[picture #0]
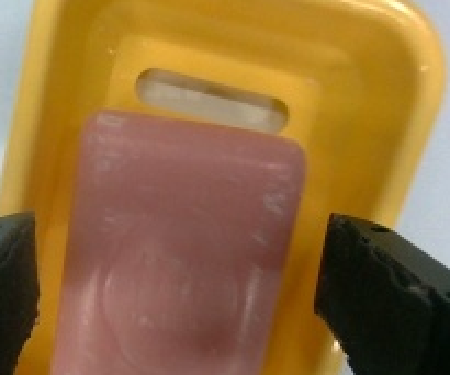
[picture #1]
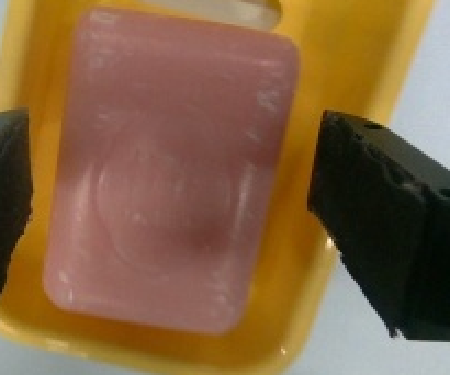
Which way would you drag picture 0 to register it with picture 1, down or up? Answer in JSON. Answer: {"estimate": "up"}
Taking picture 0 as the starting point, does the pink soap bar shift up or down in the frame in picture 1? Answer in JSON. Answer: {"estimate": "up"}
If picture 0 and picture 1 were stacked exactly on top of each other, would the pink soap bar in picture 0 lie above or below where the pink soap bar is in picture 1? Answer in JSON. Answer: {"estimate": "below"}
